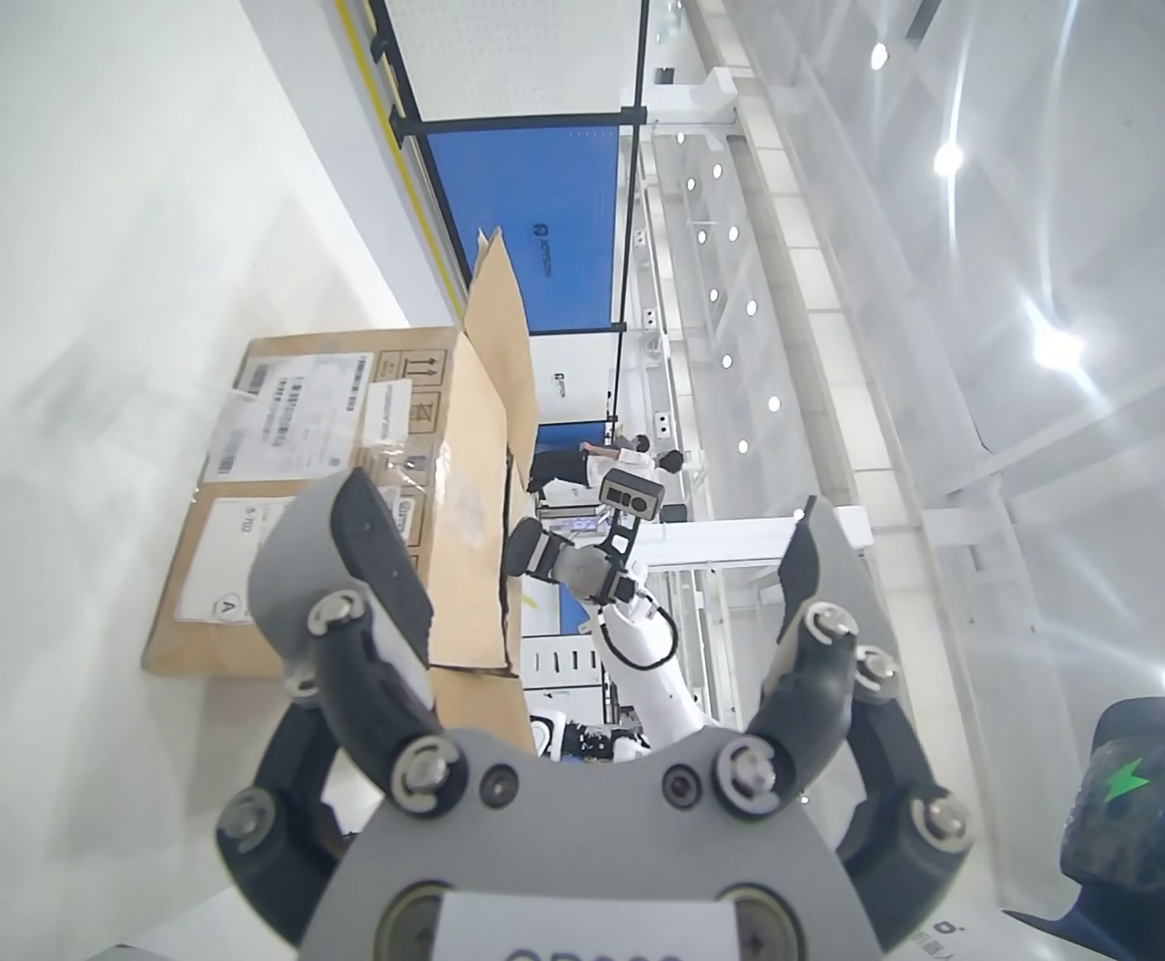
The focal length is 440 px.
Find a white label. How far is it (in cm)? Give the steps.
Pixel: (237, 529)
Edge pixels: (211, 622), (252, 498)
Apparent size = sqrt((252 - 211)^2 + (622 - 498)^2) = 131 px
Physical size: about 7.5 cm
Distance = focal length * physical size / apparent size = 440 * 7.5 / 131 = 25.2 cm
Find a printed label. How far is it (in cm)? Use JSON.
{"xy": [386, 411], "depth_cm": 28.7}
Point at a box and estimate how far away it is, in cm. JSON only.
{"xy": [434, 411], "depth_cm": 28.9}
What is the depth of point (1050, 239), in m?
3.12
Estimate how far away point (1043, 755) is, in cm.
359.7
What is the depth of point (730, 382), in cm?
721.8
